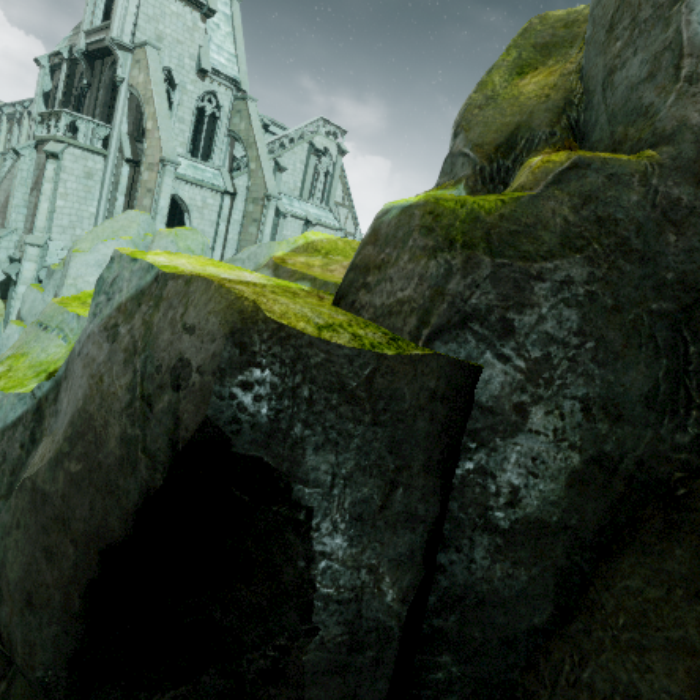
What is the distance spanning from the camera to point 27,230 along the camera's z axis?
951 inches

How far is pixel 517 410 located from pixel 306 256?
401 centimetres

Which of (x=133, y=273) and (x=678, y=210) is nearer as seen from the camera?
(x=678, y=210)

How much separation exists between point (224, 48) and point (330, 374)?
33305 mm

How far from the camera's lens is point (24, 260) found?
2262 cm

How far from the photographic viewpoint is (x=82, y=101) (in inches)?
1076

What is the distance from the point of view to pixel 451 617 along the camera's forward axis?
254 centimetres

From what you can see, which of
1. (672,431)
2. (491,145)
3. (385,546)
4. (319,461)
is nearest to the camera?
(319,461)

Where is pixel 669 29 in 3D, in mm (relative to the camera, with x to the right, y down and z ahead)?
(1570, -1596, 2462)

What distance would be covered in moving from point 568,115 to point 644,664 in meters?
2.88

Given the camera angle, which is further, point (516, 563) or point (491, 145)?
point (491, 145)

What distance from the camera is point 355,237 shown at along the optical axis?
1924 inches

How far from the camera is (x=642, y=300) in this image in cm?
237

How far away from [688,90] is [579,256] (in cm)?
93

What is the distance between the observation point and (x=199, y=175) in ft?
91.9

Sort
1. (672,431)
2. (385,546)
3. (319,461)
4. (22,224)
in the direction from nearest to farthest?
(319,461), (385,546), (672,431), (22,224)

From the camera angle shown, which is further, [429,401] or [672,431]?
[672,431]

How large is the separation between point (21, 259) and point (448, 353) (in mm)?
27237

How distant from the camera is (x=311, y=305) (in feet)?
8.64

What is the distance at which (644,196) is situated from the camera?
2.34 m

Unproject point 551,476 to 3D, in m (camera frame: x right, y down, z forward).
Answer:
(0.89, 0.55, 2.46)

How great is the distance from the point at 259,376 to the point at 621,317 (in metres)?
1.63

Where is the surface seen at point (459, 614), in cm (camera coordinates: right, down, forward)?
(49, 119, 254)
